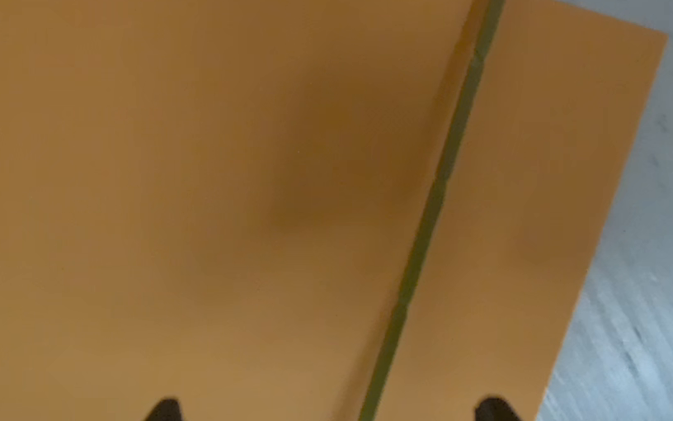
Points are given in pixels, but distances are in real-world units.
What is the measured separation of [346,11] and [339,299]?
6.1cm

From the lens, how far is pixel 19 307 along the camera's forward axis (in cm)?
14.4

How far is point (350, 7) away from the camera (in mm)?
117

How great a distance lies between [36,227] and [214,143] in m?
0.051

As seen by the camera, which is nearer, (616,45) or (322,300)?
(616,45)

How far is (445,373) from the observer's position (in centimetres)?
13.1

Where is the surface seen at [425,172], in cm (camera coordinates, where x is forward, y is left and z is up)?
(12.3, -2.0, 0.9)

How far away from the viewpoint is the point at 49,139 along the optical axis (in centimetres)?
13.4

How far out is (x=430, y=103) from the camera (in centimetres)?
11.9

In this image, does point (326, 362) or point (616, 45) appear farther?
point (326, 362)

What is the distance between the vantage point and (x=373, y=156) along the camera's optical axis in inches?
4.86

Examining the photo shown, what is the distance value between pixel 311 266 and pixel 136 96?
56 millimetres

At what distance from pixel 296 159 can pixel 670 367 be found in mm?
89

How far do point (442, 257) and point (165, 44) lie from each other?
3.08 inches

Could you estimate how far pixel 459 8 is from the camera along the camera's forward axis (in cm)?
11.4

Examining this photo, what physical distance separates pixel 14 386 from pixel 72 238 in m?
0.040

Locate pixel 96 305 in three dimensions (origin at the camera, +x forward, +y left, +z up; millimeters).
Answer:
(141, 59, -21)

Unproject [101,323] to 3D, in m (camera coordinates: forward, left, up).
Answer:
(0.141, 0.058, -0.025)

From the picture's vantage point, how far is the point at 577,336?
126 mm

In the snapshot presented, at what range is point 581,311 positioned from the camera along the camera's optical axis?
0.124m
